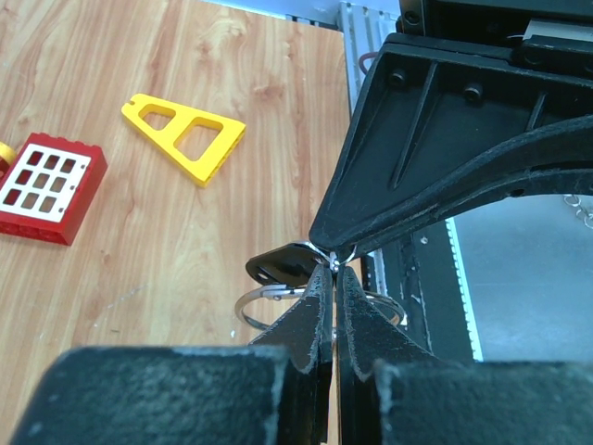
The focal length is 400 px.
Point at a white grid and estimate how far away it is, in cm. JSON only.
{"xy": [60, 166], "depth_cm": 37.5}
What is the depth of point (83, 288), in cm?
36.5
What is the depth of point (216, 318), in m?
0.388
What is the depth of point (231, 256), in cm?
42.1
